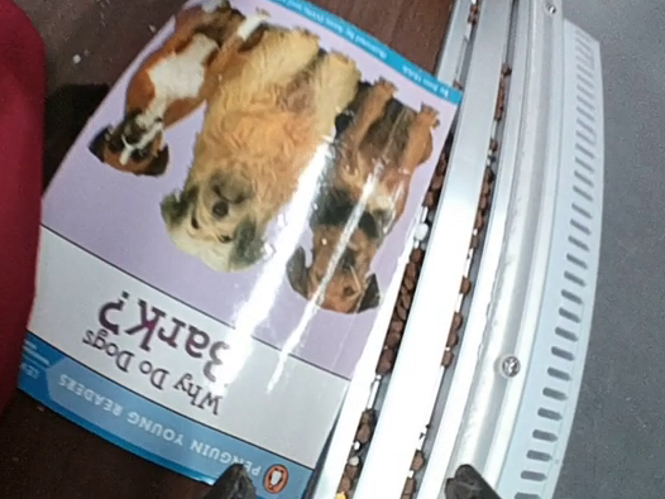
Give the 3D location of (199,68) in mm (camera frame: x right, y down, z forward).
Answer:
(-61, -83, 178)

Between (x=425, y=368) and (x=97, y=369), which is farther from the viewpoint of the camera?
(x=425, y=368)

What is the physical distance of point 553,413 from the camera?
189mm

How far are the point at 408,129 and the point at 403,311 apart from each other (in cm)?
9.0

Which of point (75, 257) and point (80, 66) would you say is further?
point (80, 66)

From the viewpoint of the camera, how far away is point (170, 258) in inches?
6.28

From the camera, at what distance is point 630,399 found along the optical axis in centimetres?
20.2

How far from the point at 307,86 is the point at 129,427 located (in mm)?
167

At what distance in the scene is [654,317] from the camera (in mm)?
221

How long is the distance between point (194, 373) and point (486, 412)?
13.3 centimetres

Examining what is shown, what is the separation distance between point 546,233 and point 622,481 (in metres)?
0.161

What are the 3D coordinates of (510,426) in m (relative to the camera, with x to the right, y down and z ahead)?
(0.087, 0.086, 0.183)

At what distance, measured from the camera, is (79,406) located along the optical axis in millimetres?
137

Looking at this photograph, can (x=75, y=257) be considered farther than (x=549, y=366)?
No

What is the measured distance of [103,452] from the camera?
0.146 metres

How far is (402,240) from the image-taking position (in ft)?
0.635

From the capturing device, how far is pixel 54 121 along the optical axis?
0.173 meters

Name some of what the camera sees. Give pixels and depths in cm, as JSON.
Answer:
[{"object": "book", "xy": [235, 230], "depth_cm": 17.0}, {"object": "metal rail", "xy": [525, 268], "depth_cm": 20.6}]
